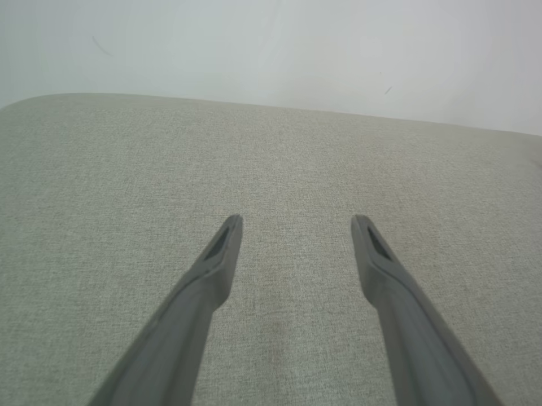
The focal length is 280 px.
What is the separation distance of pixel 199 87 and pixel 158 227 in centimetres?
42.4

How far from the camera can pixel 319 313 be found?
18.7 cm

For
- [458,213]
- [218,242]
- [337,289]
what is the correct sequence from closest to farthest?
1. [218,242]
2. [337,289]
3. [458,213]

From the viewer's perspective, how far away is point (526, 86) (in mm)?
601

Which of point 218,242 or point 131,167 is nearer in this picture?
point 218,242

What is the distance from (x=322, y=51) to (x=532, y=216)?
0.444m

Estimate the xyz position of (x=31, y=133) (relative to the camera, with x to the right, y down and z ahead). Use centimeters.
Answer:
(-26.1, -7.6, 30.6)

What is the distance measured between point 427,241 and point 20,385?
0.294m

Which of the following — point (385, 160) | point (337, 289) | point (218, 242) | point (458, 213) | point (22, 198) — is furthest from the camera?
point (385, 160)

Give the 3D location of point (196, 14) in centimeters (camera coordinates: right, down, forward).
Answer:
(-13.0, -32.8, 47.1)

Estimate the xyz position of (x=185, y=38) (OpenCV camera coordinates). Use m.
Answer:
(-0.155, -0.299, 0.495)

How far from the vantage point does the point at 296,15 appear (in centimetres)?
48.1

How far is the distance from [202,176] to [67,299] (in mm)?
139

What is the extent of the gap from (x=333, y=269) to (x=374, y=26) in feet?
1.671

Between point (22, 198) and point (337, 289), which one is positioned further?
point (22, 198)

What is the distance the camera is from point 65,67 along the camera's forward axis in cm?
51.4

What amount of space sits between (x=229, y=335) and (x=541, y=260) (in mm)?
296

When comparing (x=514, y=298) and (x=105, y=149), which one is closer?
(x=514, y=298)

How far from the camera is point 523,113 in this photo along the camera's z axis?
651 mm

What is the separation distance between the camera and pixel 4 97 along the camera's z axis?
54.0 centimetres

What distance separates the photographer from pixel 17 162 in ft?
0.882

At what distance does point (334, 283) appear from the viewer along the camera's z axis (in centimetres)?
20.2

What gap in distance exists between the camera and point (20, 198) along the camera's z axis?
9.21 inches
